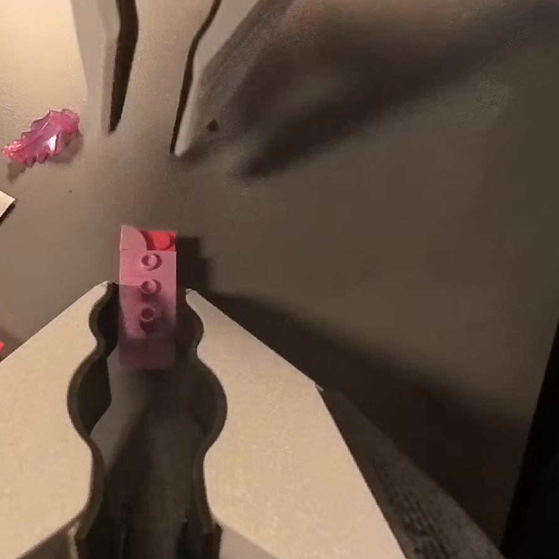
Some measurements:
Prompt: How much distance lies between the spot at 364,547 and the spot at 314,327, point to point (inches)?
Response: 3.7 inches.

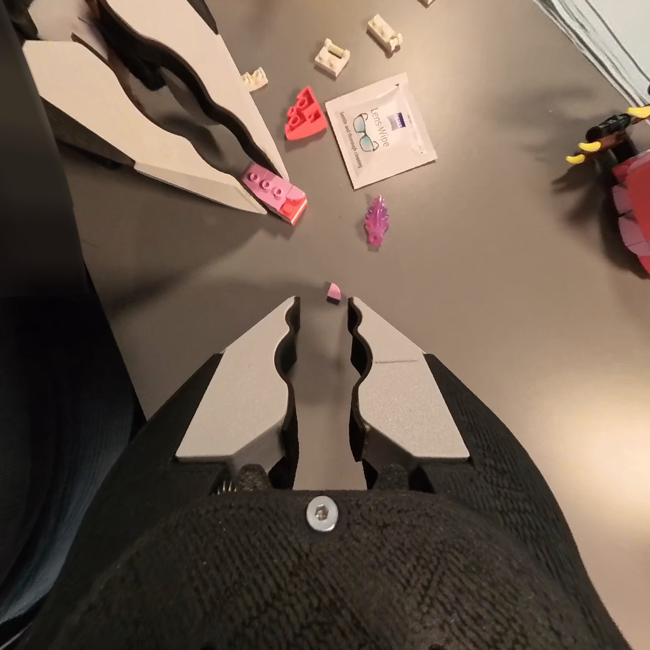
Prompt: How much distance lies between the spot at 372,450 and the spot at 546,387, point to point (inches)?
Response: 5.1 inches.

